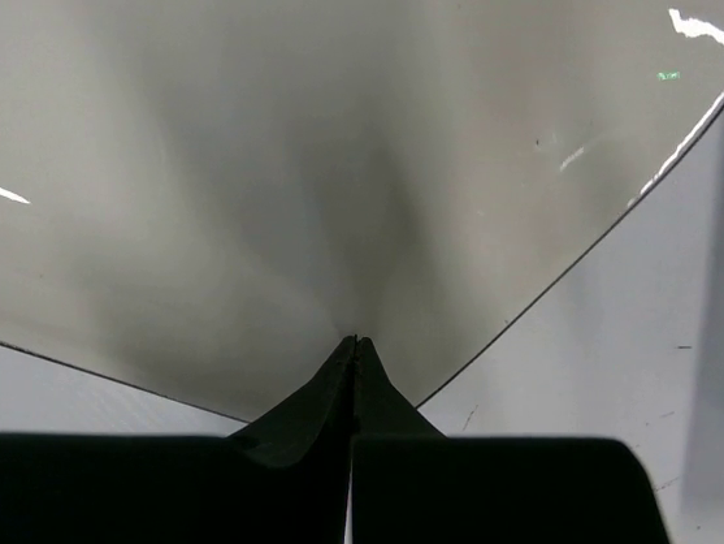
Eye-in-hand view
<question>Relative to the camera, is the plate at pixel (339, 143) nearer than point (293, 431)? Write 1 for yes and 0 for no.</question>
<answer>0</answer>
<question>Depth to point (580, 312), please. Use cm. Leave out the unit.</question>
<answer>18.5</answer>
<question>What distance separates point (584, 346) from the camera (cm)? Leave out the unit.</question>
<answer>19.6</answer>
